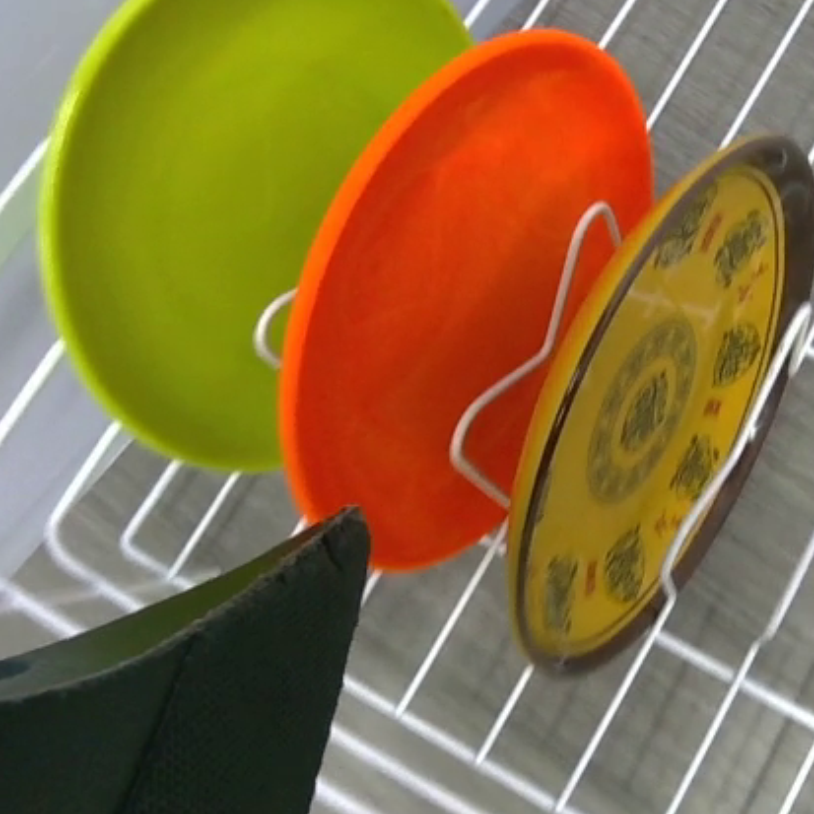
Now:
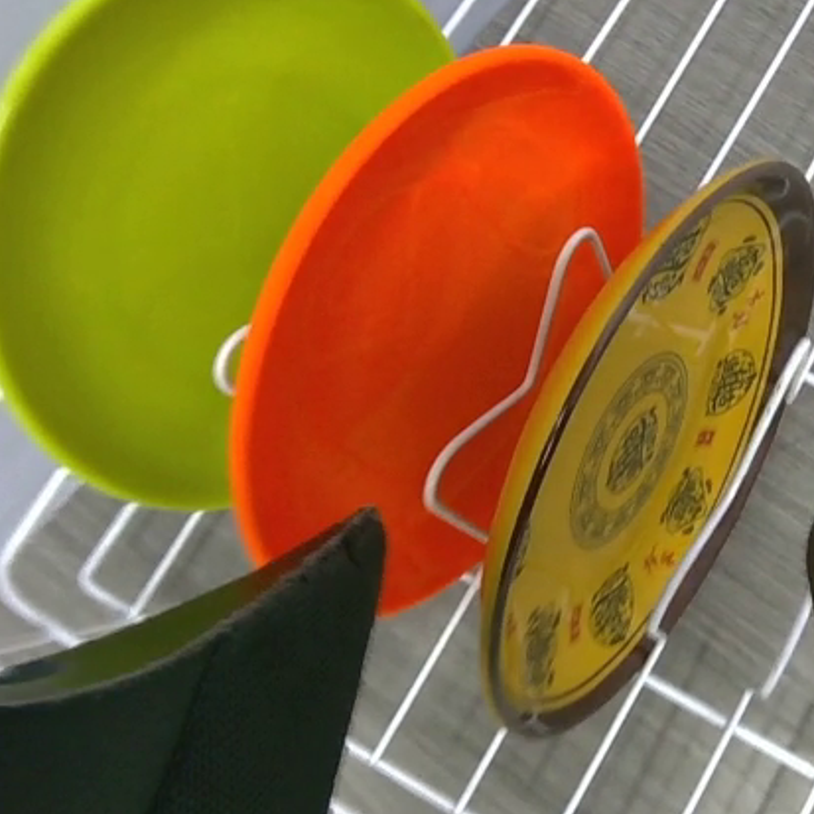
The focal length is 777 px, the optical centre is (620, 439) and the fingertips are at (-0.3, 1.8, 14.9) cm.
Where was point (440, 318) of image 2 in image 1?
[467, 284]
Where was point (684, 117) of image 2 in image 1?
[690, 108]
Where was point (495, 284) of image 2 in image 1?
[514, 257]
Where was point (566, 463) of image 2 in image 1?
[584, 416]
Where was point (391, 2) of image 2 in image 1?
out of view
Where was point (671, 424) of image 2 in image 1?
[680, 390]
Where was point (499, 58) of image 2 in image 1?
[518, 41]
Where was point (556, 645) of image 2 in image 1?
[573, 596]
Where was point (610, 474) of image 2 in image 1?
[623, 432]
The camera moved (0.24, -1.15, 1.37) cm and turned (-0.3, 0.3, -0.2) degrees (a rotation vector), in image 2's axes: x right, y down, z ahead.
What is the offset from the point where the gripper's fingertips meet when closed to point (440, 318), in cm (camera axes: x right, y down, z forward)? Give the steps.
In image 1: (467, 284)
Lens distortion: small
Without the rotation = (467, 284) rotated by (0.3, -0.3, 0.2) degrees = (463, 279)
Disparity in y = 279 - 318 = -39 px
Pixels from centre = 279 - 439 = -160 px
Depth = (focal length * move down - pixels from centre * move ahead) / disparity = (777 * (-1.15) - (-160) * 1.37) / (-39) = (-893.55 - (-219.2)) / (-39) = -674.35 / (-39) = 17.3 cm
Right of the camera = (x - centre x) * depth / focal length = (440 - 620) * 17.3 / 777 = -4.0 cm
Down from the camera = (y - centre y) * depth / focal length = (318 - 439) * 17.3 / 777 = -2.7 cm
From the fingertips = (right, down, depth) - fingertips = (-4.0, -2.7, 17.3) - (-0.3, 1.8, 14.9) = (-3.7, -4.5, 2.4) cm
Between the fingers? no
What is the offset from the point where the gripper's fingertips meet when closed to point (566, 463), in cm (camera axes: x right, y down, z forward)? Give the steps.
In image 1: (584, 416)
Lens distortion: small
Without the rotation = (584, 416) rotated by (0.3, -0.3, 0.2) degrees = (580, 412)
Disparity in y = 412 - 463 = -51 px
Pixels from centre = 412 - 439 = -27 px
Depth = (focal length * move down - pixels from centre * move ahead) / disparity = (777 * (-1.15) - (-27) * 1.37) / (-51) = (-893.55 - (-36.99)) / (-51) = -856.56 / (-51) = 16.8 cm
Right of the camera = (x - centre x) * depth / focal length = (566 - 620) * 16.8 / 777 = -1.2 cm
Down from the camera = (y - centre y) * depth / focal length = (463 - 439) * 16.8 / 777 = 0.5 cm
From the fingertips = (right, down, depth) - fingertips = (-1.2, 0.5, 16.8) - (-0.3, 1.8, 14.9) = (-0.9, -1.3, 1.9) cm
Between the fingers? no
